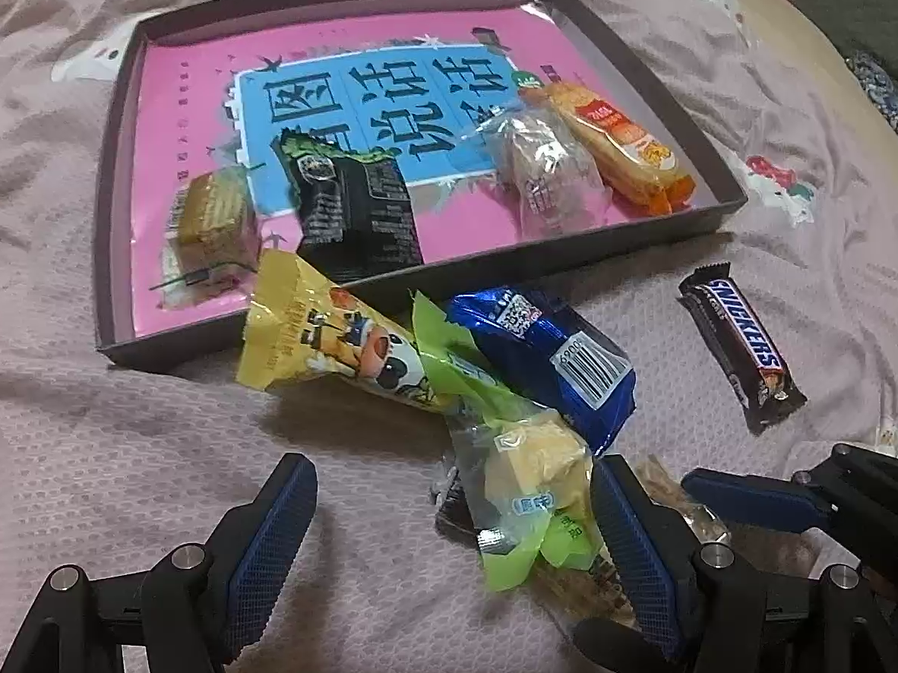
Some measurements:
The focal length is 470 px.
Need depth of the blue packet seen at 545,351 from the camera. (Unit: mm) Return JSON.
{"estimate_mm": 138}
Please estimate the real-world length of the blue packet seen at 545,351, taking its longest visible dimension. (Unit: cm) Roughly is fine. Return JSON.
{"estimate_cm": 6}
